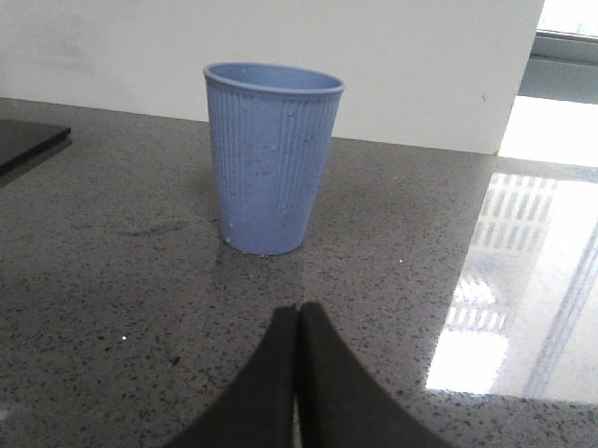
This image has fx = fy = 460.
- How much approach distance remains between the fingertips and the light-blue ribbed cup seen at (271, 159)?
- Approximately 5.8 in.
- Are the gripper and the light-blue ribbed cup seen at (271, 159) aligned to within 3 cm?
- Yes.
